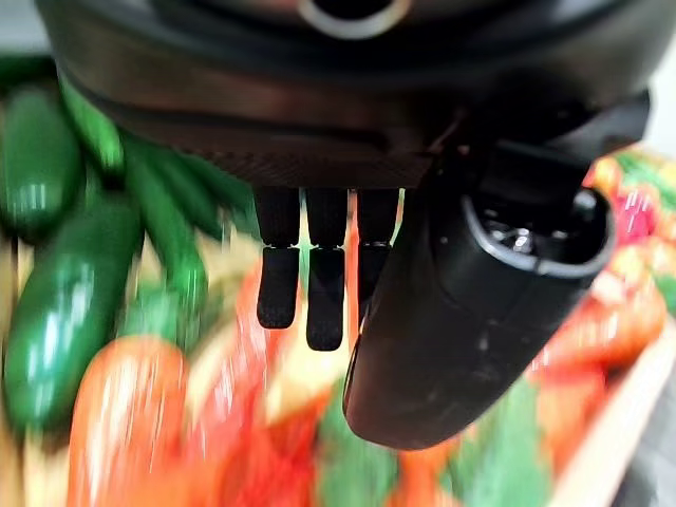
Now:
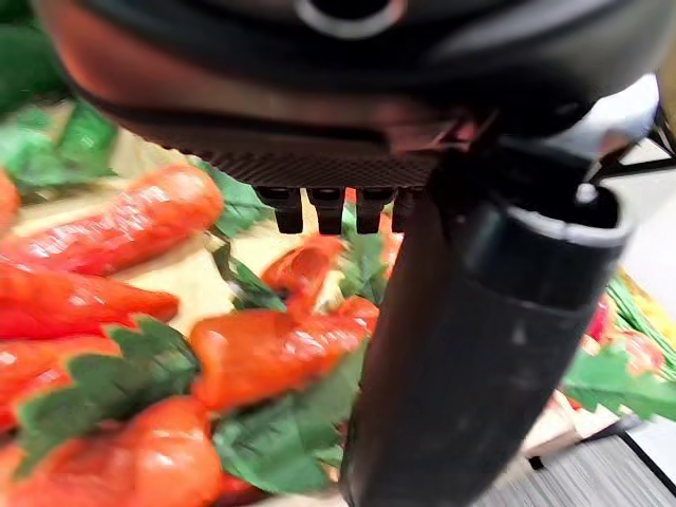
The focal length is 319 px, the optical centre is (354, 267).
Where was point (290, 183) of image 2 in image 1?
on the gripper
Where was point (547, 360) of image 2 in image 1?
on the gripper
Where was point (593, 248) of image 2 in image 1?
on the gripper
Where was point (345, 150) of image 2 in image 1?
on the gripper
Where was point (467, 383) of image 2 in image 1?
on the gripper
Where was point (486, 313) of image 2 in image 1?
on the gripper
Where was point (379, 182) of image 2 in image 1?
on the gripper
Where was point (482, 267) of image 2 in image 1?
on the gripper
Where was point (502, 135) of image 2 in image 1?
on the gripper
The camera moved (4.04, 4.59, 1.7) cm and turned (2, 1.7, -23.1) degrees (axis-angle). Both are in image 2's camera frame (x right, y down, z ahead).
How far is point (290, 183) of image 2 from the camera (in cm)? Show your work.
Same point in image 1: it moves with the camera, so can't triangulate
Depth by eye ≈ 8.4 cm
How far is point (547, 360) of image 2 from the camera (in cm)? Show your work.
Same point in image 1: it moves with the camera, so can't triangulate
Depth by eye ≈ 5.7 cm
